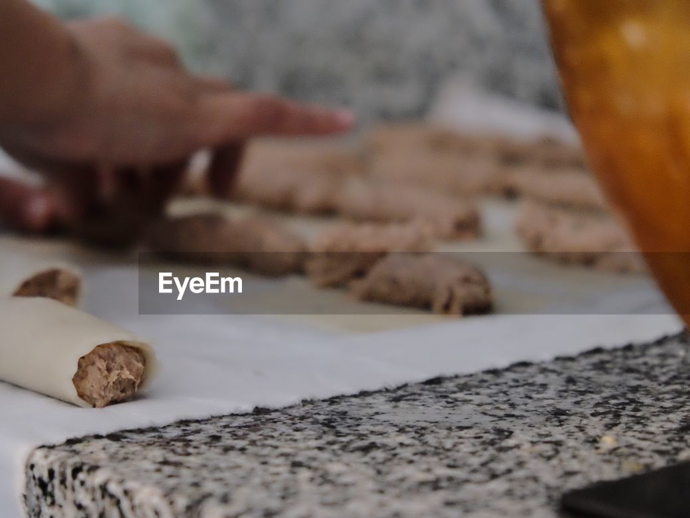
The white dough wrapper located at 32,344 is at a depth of 50.1cm.
